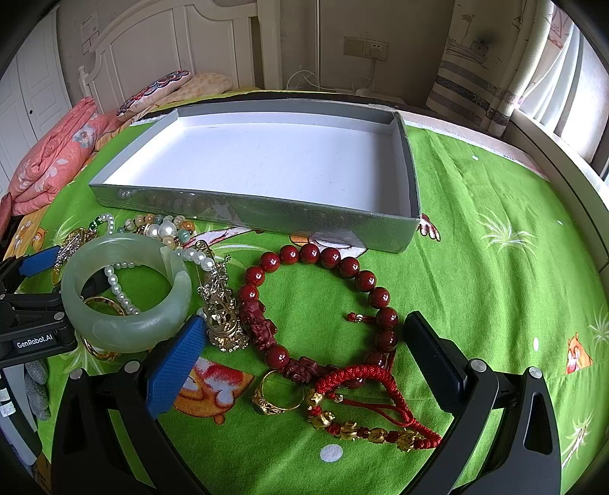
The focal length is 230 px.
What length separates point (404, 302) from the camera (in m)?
0.121

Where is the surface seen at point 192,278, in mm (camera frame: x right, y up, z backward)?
(-69, -16, -131)

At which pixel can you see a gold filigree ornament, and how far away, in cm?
(223, 308), 11.1 cm

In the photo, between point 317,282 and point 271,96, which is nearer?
point 317,282

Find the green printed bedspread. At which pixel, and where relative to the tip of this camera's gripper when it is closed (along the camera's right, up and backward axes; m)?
(495,198), offset (0.193, 0.091, -0.049)

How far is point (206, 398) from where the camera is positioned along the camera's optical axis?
0.091 metres

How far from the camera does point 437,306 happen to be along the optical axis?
118 mm

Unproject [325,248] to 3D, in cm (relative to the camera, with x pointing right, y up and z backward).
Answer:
(1.2, 0.2, -14.3)

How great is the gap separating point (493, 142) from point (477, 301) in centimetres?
33.7

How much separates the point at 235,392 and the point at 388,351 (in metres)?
0.076

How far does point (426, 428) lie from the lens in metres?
0.075

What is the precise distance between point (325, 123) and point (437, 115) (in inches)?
9.44

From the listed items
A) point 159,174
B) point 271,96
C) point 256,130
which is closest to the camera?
point 159,174

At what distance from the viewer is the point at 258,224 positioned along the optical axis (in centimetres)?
14.8

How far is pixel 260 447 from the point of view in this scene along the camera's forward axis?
7.8 centimetres

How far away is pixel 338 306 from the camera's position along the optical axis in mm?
121

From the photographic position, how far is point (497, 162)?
228mm

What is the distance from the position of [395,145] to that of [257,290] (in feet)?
0.602

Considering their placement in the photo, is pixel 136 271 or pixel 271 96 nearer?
pixel 136 271
